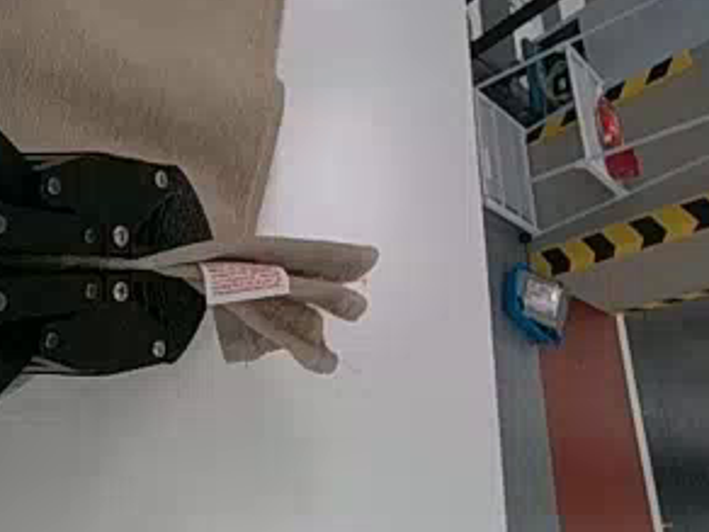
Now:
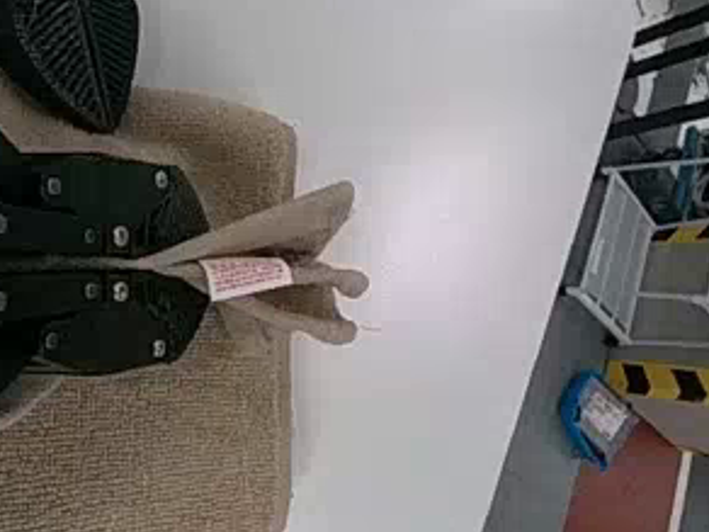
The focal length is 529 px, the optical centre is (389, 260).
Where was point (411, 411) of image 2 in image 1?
[401, 150]
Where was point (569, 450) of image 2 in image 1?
[525, 340]
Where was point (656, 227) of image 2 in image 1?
[526, 130]
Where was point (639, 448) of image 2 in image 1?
[580, 322]
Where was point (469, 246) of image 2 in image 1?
[396, 36]
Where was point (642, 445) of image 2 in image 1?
[582, 320]
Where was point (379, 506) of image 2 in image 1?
[406, 215]
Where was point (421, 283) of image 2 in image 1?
[372, 59]
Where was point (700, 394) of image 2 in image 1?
[610, 249]
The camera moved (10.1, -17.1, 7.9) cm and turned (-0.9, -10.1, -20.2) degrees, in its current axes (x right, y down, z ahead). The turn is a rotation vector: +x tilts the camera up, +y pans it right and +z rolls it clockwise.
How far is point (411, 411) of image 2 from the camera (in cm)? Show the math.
In image 1: (401, 150)
Lens distortion: small
Corrected for the turn = (401, 150) rotated by (0.9, 10.1, 20.2) degrees = (534, 166)
Disparity in y = 166 - 411 = -245 px
Pixels from centre = 166 - 260 = -94 px
Depth = (focal length * move down - pixels from centre * move ahead) / disparity = (529 * (-17.1) - (-94) * 7.9) / (-245) = (-9045.9 - (-742.6)) / (-245) = -8303.3 / (-245) = 33.9 cm
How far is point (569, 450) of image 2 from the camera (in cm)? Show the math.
In image 1: (525, 340)
Lens distortion: small
Corrected for the turn = (525, 340) rotated by (0.9, 10.1, 20.2) degrees = (590, 397)
Disparity in y = 397 - 450 = -53 px
Pixels from centre = 397 - 260 = 137 px
Depth = (focal length * move down - pixels from centre * move ahead) / disparity = (529 * (-17.1) - 137 * 7.9) / (-53) = (-9045.9 - 1082.3) / (-53) = -10128.2 / (-53) = 191.1 cm
